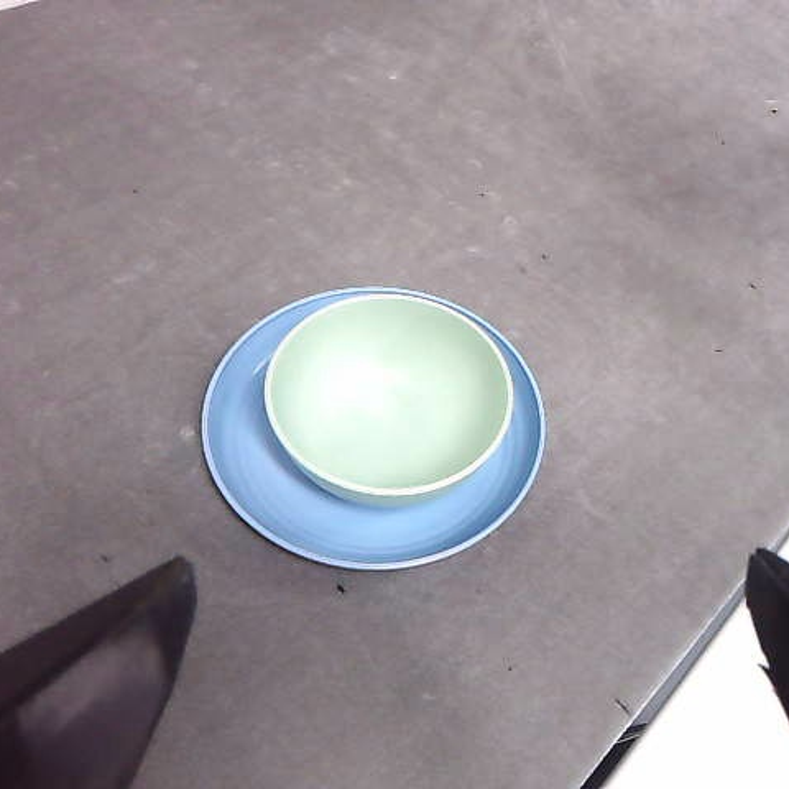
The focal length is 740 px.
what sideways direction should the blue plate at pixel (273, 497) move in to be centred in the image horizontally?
right
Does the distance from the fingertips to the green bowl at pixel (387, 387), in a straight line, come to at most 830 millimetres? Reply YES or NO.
YES
